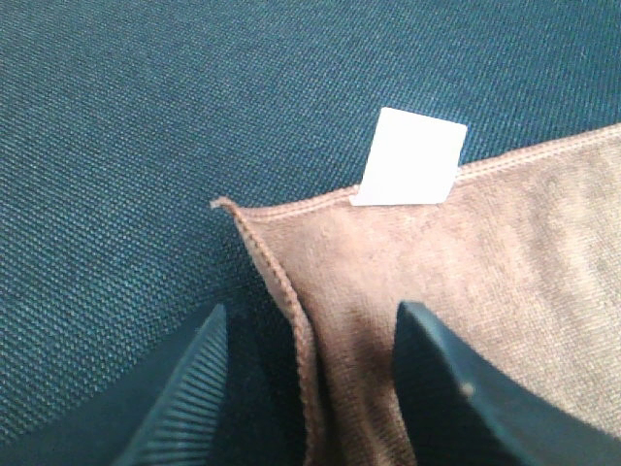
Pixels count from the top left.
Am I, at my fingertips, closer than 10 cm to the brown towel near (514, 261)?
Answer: yes
